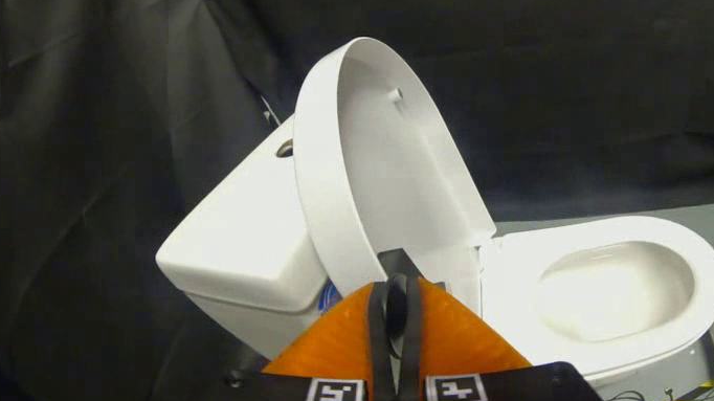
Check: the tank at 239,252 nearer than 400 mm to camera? yes
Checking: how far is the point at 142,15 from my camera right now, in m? 0.677 m
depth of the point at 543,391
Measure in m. 0.065 m
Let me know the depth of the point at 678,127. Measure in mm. 693 mm
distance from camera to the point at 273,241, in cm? 22.6 cm
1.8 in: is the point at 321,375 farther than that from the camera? yes
